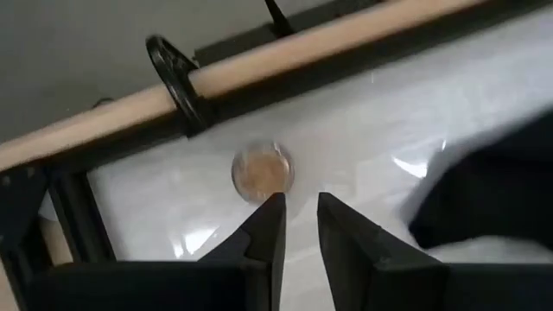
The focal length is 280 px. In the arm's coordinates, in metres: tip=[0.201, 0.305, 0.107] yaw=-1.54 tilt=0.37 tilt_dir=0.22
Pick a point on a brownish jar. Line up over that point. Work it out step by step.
Brownish jar: at (262, 171)
Spot straight below the gripper: (302, 183)
Error right in the picture ≈ -0.026 m
Error up in the picture ≈ 0.011 m
Picture right, in the arm's axes = (cos(yaw), sin(yaw)) = (cos(-1.54), sin(-1.54)) = (0.031, -1.000)
Picture up, in the arm's axes = (-sin(yaw), cos(yaw)) = (1.000, 0.031)
Move = error right · picture right + error up · picture up = -0.026 · (0.031, -1.000) + 0.011 · (1.000, 0.031) = (0.010, 0.026) m
Goal = tip + move = (0.201, 0.305) + (0.010, 0.026) = (0.211, 0.331) m
Length of the move = √(0.010² + 0.026²) = 0.028 m
Lined up already (within 0.02 m)? 0.028 ≥ 0.02, so no
